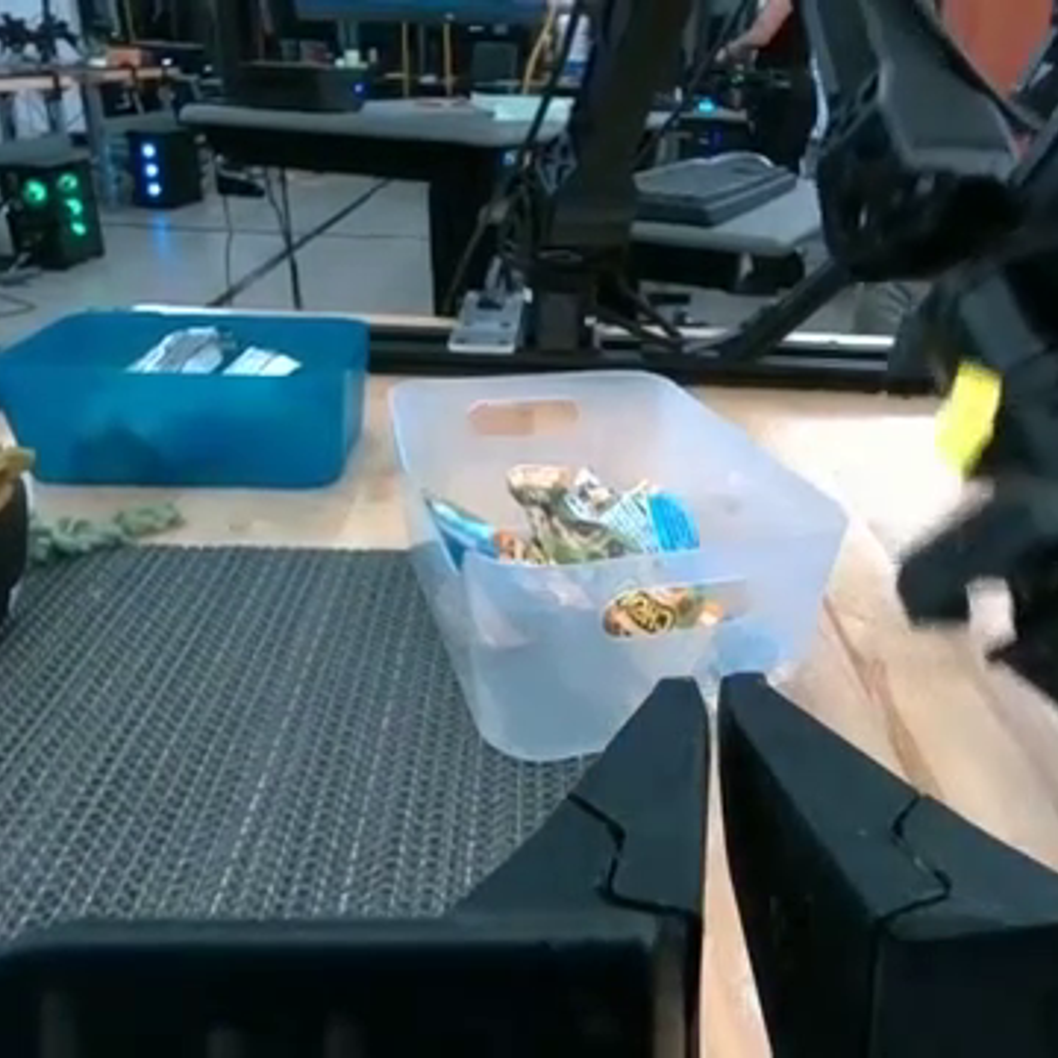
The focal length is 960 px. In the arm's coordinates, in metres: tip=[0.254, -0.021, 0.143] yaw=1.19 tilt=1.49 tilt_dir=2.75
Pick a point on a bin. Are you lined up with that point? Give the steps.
Bin: at (556, 677)
Going straight down, the gripper lands: below the picture
Offset right in the picture ≈ -0.022 m
Offset up in the picture ≈ 0.174 m
Picture right, in the arm's axes = (cos(yaw), sin(yaw)) = (cos(1.19), sin(1.19)) = (0.372, 0.928)
Picture up, in the arm's axes = (-sin(yaw), cos(yaw)) = (-0.928, 0.372)
Move = offset right × picture right + offset up × picture up = -0.022 × (0.372, 0.928) + 0.174 × (-0.928, 0.372) = (-0.170, 0.044) m
New position = tip + move = (0.254, -0.021) + (-0.170, 0.044) = (0.084, 0.023) m
Distance to move = √((-0.170)² + 0.044²) = 0.176 m
Lined up (within 0.02 m)? 0.176 ≥ 0.02, so no
